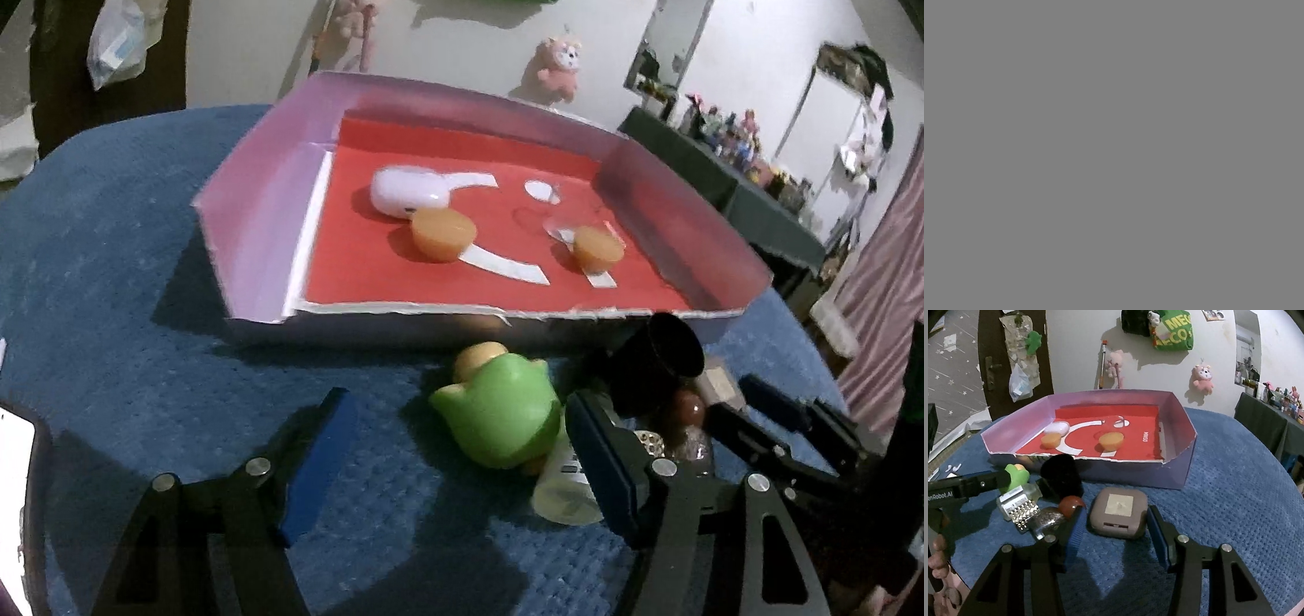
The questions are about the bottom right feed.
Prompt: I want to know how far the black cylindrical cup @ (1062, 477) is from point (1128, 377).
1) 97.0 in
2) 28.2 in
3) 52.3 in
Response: 3

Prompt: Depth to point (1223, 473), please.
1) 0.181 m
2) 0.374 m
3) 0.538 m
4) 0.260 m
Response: 1

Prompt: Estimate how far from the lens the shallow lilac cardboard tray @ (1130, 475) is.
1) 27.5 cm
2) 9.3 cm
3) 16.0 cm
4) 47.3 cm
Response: 3

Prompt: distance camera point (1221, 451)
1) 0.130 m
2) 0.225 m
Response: 2

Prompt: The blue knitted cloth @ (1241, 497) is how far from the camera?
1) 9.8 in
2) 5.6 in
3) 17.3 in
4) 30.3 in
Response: 2

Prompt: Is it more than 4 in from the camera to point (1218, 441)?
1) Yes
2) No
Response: 1

